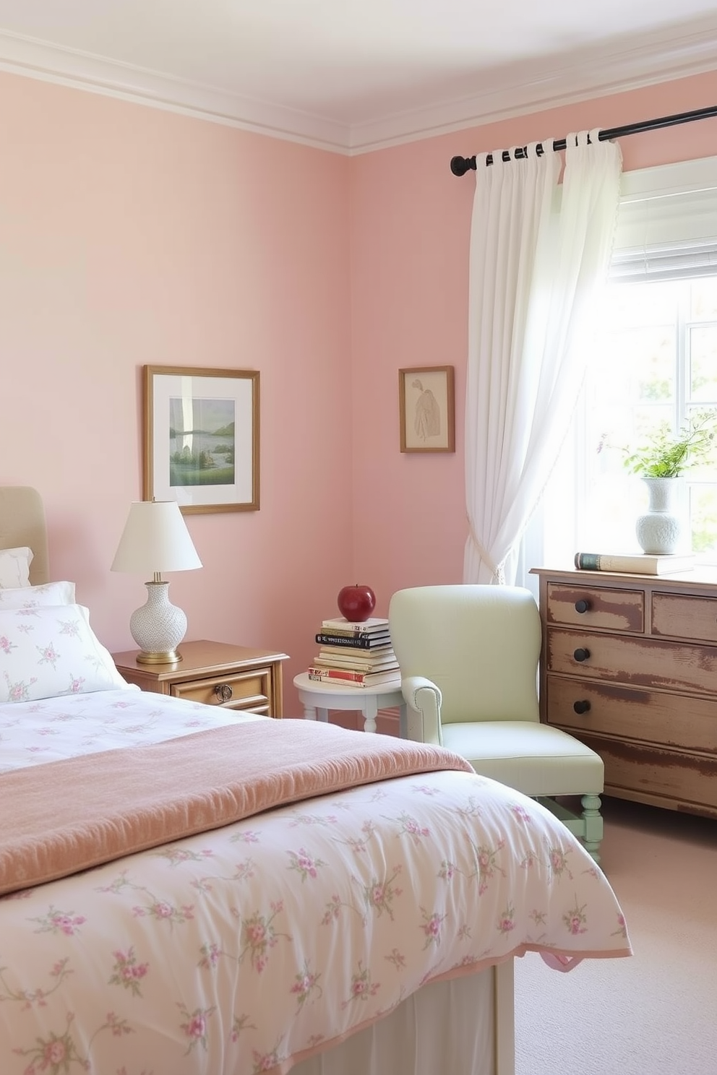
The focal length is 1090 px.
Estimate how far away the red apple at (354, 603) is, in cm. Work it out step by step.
Edge pixels: (337, 602), (376, 602)
Actual size ≈ 15.1 cm
Size in the image = 376 - 337 = 39 px
Distance from the camera = focal length × actual size / size in the image = 1090 × 15.1 / 39 = 422.0 cm
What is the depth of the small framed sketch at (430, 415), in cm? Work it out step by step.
Edge pixels: (426, 367), (427, 453)
Actual size ≈ 37.8 cm
Size in the image = √((427 - 426)² + (453 - 367)²) = 86 px
Distance from the camera = focal length × actual size / size in the image = 1090 × 37.8 / 86 = 479.1 cm
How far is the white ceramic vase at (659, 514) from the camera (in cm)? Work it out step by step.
Edge pixels: (658, 477), (657, 555)
Actual size ≈ 28.8 cm
Size in the image = √((658 - 657)² + (555 - 477)²) = 78 px
Distance from the camera = focal length × actual size / size in the image = 1090 × 28.8 / 78 = 402.5 cm
